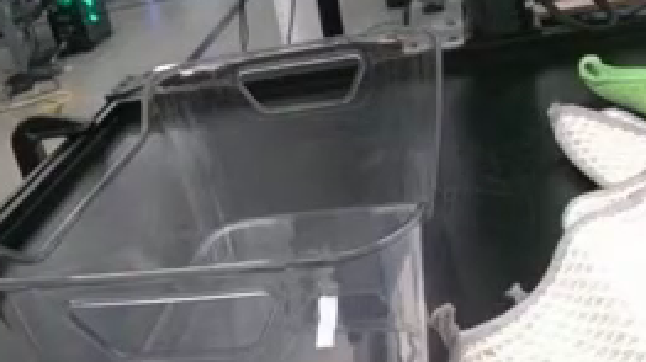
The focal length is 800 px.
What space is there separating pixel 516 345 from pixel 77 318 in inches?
7.29

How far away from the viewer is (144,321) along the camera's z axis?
0.912 feet

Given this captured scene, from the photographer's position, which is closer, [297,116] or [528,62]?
[297,116]

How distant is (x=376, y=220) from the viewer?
48.6 centimetres

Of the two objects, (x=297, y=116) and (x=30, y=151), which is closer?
(x=297, y=116)

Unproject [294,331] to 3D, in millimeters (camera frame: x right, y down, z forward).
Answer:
(-10, 52, 269)

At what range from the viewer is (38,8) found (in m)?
5.199

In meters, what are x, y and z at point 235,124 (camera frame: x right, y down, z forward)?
(-0.058, -0.035, 0.523)

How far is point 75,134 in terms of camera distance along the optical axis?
28.23 inches

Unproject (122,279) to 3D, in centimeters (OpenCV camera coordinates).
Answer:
(-6.8, 3.4, 26.5)

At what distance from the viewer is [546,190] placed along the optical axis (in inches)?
19.18

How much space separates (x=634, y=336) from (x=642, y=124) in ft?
0.711

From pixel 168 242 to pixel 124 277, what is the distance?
20.9 cm

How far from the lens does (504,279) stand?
16.05 inches

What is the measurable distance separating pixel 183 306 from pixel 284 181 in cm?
25.4

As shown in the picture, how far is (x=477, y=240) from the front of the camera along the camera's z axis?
44.6cm

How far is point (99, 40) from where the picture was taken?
5.369m

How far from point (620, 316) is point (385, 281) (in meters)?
0.132

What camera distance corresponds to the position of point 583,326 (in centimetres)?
34.3

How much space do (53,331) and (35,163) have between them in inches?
18.31
